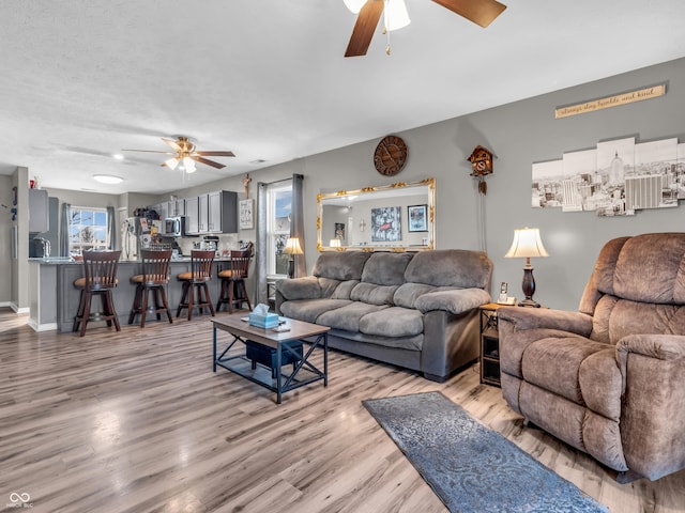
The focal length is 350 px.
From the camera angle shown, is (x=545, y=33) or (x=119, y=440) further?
(x=545, y=33)

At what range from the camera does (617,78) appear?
9.41ft

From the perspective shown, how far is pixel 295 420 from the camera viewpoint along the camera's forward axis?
2197 millimetres

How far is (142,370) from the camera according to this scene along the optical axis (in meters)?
3.10

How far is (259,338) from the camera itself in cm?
249

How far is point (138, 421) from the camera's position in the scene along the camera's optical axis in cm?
218

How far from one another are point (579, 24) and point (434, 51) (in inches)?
35.3

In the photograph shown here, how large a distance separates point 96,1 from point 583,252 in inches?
152

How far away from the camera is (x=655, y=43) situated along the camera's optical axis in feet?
8.00

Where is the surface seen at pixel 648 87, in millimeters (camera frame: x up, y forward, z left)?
(1309, 2738, -2357)

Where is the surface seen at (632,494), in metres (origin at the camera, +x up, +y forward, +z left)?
(-1.02, 1.52, -1.24)

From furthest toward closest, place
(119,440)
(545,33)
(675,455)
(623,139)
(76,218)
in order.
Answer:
1. (76,218)
2. (623,139)
3. (545,33)
4. (119,440)
5. (675,455)

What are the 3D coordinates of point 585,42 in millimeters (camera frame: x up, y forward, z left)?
(1469, 2430, -1667)

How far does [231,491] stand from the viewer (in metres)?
1.55

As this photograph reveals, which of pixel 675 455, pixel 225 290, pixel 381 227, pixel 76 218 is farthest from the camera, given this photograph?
pixel 76 218

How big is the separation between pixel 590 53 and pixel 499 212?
141cm

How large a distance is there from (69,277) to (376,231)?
3953 mm

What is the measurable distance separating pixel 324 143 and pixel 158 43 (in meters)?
2.57

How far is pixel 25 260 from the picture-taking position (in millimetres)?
5855

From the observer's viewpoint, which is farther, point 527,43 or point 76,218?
point 76,218

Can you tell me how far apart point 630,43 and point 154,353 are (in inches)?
187

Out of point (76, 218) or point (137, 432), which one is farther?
point (76, 218)

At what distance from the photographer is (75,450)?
6.12 feet
